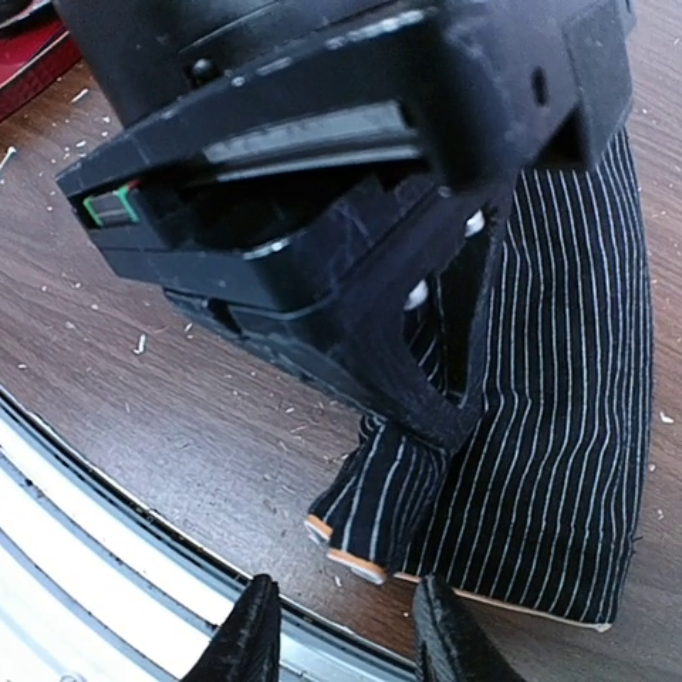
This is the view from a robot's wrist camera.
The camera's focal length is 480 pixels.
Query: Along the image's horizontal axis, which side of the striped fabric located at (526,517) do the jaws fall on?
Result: Left.
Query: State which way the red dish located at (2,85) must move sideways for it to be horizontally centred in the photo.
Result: Right.
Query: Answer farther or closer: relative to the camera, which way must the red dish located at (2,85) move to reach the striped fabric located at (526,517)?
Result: Closer.
